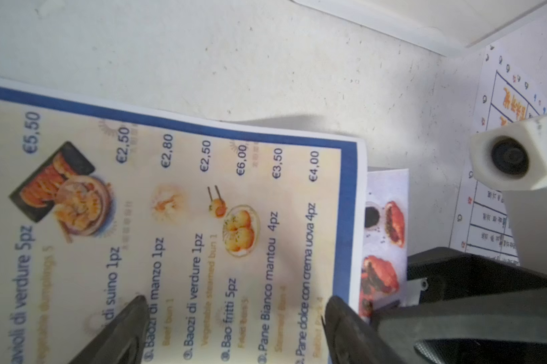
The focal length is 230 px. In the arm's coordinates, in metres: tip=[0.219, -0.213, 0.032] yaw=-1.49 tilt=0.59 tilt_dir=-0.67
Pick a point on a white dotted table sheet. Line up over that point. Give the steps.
White dotted table sheet: pixel (495, 98)
Where the gripper would land: (231, 295)
Gap right in the picture ≈ 0.264 m
Gap up in the picture ≈ 0.116 m
Picture right, in the arm's axes = (cos(yaw), sin(yaw)) = (cos(-1.49), sin(-1.49)) = (0.081, -0.997)
Picture up, in the arm's axes = (-sin(yaw), cos(yaw)) = (0.997, 0.081)
Move = gap right × picture right + gap up × picture up = 0.264 × (0.081, -0.997) + 0.116 × (0.997, 0.081) = (0.137, -0.254) m
Target = tip + move = (0.219, -0.213) + (0.137, -0.254) = (0.356, -0.467) m
Distance to move = √(0.137² + (-0.254)²) = 0.289 m
Lined up before moving (within 0.02 m)? 0.289 ≥ 0.02, so no
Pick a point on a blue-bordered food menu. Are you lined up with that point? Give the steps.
Blue-bordered food menu: pixel (167, 209)
Where the gripper would land: (231, 295)
Gap right in the picture ≈ -0.027 m
Gap up in the picture ≈ 0.038 m
Picture right, in the arm's axes = (cos(yaw), sin(yaw)) = (cos(-1.49), sin(-1.49)) = (0.081, -0.997)
Picture up, in the arm's axes = (-sin(yaw), cos(yaw)) = (0.997, 0.081)
Move = gap right × picture right + gap up × picture up = -0.027 × (0.081, -0.997) + 0.038 × (0.997, 0.081) = (0.036, 0.030) m
Target = tip + move = (0.219, -0.213) + (0.036, 0.030) = (0.255, -0.183) m
Distance to move = √(0.036² + 0.030²) = 0.047 m
Lined up (within 0.02 m)? 0.047 ≥ 0.02, so no
